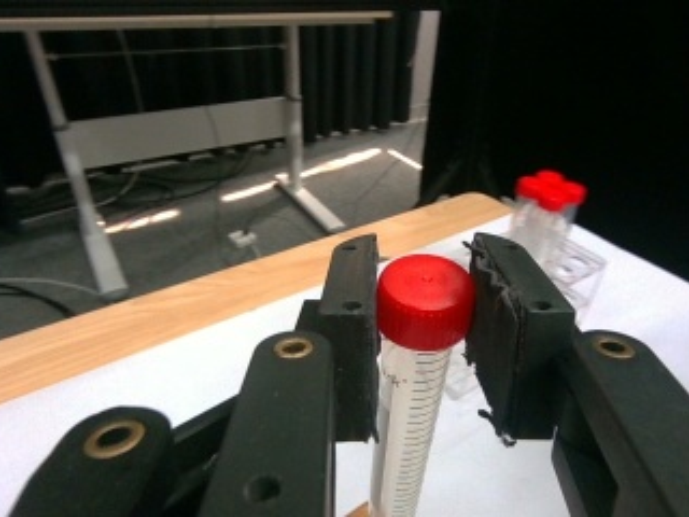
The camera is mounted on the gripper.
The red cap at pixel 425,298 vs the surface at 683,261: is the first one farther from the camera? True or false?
False

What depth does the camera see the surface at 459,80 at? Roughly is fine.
Approximately 142cm

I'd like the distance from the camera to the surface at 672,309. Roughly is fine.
Approximately 43cm

